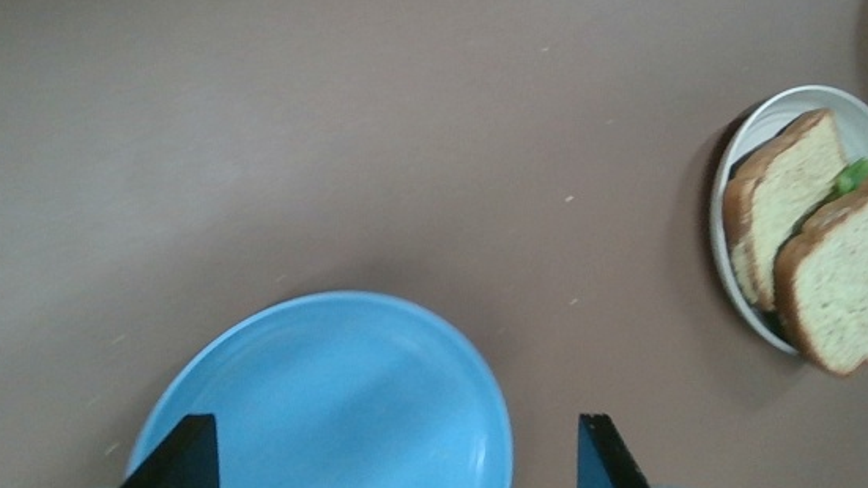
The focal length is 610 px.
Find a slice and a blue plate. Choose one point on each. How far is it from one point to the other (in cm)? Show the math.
Slice: pixel (785, 180), depth ≈ 42.2 cm
Blue plate: pixel (361, 413), depth ≈ 33.8 cm
Offset in the image plane ≈ 31.3 cm
Depth offset = 42.2 − 33.8 = 8.4 cm
Total distance = √(offset in the image plane² + depth offset²) = √(31.3² + 8.4²) = 32.4 cm
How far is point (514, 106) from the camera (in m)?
0.388
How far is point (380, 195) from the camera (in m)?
0.355
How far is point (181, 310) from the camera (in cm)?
31.6
